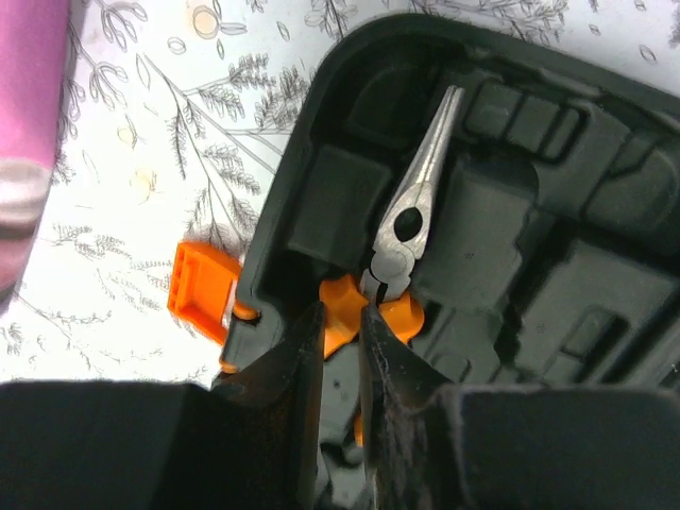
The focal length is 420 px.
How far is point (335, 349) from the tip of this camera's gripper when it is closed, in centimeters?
1.8

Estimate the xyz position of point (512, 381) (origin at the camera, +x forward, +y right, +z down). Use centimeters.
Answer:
(16.4, 6.7, 4.9)

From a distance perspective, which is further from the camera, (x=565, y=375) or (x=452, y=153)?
(x=565, y=375)

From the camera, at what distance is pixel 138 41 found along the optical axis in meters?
0.148

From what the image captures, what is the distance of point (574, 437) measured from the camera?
3.1 cm

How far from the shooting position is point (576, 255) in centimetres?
13.7

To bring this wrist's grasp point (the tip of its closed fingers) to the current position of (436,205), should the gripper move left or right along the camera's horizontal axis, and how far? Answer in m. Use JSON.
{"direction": "right", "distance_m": 0.031}

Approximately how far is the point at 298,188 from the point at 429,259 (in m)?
0.050

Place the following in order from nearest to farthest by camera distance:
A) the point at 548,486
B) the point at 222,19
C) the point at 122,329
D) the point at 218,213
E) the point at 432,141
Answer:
the point at 548,486 < the point at 432,141 < the point at 222,19 < the point at 218,213 < the point at 122,329

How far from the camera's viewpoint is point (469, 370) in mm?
179

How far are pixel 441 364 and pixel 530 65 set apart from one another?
11.9 cm

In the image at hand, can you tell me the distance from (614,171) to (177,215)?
0.554ft

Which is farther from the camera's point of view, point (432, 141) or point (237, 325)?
point (237, 325)

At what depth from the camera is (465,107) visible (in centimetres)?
14.0

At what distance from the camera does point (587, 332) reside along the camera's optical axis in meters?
0.150

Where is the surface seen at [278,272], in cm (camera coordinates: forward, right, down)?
(15.1, -2.3, 0.5)

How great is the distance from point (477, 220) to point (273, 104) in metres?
0.084

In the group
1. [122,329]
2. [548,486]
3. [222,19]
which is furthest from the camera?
[122,329]

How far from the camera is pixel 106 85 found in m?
0.155

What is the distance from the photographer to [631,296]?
0.460 feet

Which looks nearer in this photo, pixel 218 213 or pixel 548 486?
pixel 548 486

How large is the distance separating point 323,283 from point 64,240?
126 millimetres

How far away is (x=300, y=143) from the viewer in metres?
0.126

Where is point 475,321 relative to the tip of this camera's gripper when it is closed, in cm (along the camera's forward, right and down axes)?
(1.9, 5.4, 0.6)

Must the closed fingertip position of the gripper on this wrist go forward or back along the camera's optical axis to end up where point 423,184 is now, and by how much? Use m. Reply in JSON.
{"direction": "back", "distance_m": 0.023}

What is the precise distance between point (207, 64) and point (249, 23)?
21mm

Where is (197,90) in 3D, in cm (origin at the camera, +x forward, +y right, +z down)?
(15.3, -5.4, -6.3)
